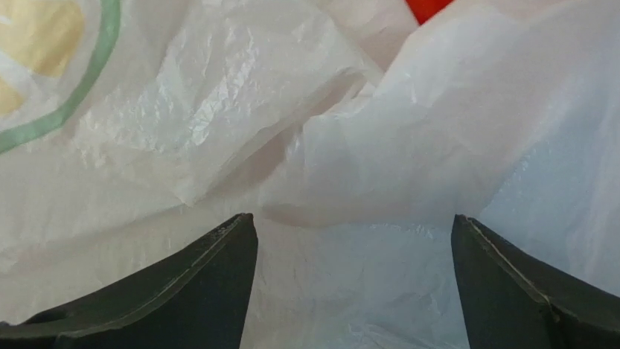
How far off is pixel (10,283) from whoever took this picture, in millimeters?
195 millimeters.
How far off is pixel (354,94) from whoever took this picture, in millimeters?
149 millimeters.
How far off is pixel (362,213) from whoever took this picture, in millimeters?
155 millimeters.
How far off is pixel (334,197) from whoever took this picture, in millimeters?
151 millimeters.
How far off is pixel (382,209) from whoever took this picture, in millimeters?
152 millimeters.
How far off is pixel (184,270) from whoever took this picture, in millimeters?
102 millimeters.
